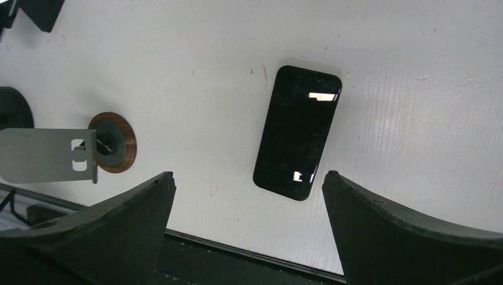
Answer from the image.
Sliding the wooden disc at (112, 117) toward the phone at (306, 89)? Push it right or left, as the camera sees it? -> right
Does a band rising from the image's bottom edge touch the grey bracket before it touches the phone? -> yes
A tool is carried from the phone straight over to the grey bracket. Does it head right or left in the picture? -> left
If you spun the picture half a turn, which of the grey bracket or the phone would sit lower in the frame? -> the phone
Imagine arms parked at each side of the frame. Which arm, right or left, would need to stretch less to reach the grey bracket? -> left
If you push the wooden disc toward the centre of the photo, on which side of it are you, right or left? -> left
